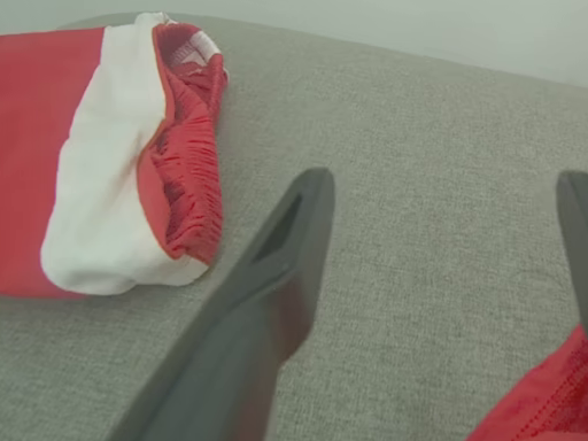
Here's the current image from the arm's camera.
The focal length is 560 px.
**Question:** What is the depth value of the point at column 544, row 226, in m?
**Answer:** 0.258m

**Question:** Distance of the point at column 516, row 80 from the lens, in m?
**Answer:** 0.409m

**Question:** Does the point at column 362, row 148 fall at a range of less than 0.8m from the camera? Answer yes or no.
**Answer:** yes

